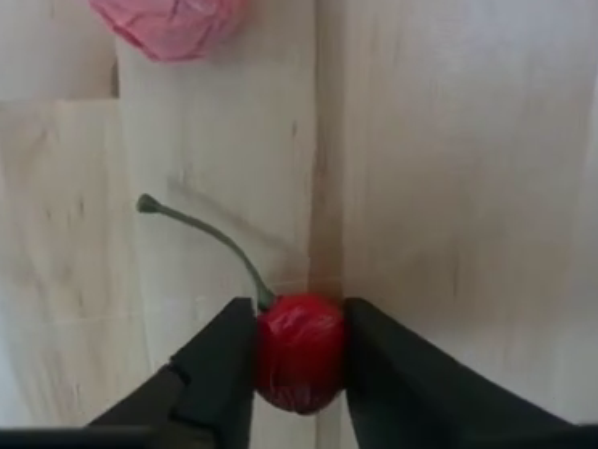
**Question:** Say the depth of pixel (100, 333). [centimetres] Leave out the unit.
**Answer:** 11.6

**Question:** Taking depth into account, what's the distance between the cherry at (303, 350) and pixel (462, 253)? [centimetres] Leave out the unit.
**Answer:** 3.7

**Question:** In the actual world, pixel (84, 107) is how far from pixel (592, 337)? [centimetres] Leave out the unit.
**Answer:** 11.1

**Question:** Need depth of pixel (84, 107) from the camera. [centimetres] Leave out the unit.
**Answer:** 10.0

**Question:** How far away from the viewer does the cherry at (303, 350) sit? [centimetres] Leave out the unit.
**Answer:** 9.4

